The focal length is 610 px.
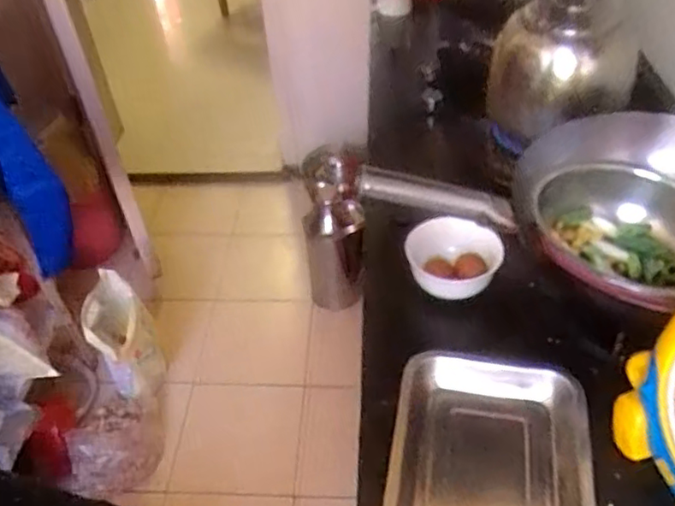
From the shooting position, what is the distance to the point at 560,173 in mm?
714

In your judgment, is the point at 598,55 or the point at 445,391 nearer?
the point at 445,391

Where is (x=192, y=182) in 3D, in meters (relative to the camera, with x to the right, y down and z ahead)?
(-0.527, -0.257, 2.232)

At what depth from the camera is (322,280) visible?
5.857ft

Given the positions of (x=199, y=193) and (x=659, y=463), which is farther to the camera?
(x=199, y=193)

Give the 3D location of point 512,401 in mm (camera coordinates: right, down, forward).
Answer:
(188, 160, 659)

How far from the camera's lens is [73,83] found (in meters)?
1.691

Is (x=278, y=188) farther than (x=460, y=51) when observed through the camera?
Yes

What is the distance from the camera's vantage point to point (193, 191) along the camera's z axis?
2235 mm

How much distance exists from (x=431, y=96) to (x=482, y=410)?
0.606 meters

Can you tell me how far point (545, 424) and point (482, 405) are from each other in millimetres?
67

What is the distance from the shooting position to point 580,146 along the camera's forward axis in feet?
2.411

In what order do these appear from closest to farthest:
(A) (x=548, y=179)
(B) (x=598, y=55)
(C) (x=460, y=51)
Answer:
(A) (x=548, y=179), (B) (x=598, y=55), (C) (x=460, y=51)

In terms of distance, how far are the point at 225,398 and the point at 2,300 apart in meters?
0.609

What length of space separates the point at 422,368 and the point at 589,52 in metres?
0.472

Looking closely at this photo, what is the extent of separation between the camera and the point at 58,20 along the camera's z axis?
4.701ft

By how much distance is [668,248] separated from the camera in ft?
2.352

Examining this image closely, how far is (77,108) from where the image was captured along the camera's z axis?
172.9 cm

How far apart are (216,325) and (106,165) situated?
57.0 centimetres

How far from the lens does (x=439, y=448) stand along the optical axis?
2.174 feet

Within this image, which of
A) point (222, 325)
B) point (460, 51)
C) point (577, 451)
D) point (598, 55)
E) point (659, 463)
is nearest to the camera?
point (659, 463)

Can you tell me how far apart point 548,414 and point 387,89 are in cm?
86.5

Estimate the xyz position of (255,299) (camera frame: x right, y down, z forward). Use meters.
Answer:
(-0.259, 0.147, 1.929)
